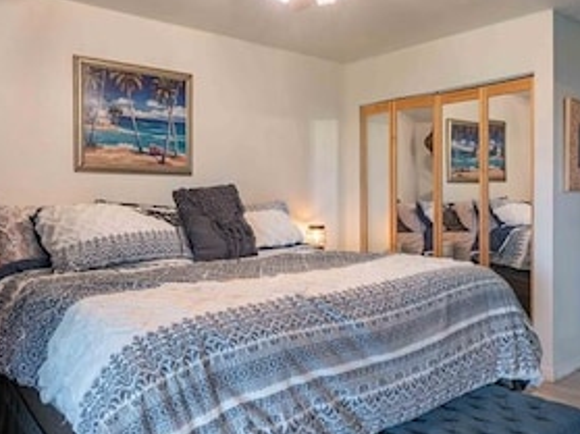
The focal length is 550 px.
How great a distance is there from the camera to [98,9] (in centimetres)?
350

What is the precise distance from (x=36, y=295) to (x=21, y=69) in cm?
168

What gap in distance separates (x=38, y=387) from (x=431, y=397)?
1.44m

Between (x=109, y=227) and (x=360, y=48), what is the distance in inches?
108

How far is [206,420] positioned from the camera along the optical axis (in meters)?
1.55

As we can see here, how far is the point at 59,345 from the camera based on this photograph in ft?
6.00

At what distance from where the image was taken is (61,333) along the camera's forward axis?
6.11 ft

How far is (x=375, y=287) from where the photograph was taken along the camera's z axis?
222 cm

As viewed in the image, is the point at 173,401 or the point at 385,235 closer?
the point at 173,401

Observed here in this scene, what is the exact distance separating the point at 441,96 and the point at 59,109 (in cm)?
284

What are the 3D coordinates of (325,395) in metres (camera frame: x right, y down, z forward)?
(0.11, 0.58, 1.80)

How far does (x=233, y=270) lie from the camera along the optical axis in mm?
2625

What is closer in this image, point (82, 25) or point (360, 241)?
point (82, 25)

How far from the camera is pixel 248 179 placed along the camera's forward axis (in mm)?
4351

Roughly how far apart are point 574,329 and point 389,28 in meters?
2.54

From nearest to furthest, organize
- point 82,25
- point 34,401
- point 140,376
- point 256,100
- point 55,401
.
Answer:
1. point 140,376
2. point 55,401
3. point 34,401
4. point 82,25
5. point 256,100

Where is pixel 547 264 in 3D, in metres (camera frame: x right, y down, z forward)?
(1.72, 0.32, 3.75)

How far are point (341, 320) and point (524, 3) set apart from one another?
267 centimetres

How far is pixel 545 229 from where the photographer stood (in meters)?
3.76

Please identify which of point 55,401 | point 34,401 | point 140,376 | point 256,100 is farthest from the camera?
point 256,100

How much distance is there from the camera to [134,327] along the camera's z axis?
5.30ft

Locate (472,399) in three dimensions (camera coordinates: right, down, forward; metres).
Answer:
(0.73, 0.73, 2.26)

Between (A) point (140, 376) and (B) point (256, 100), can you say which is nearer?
(A) point (140, 376)
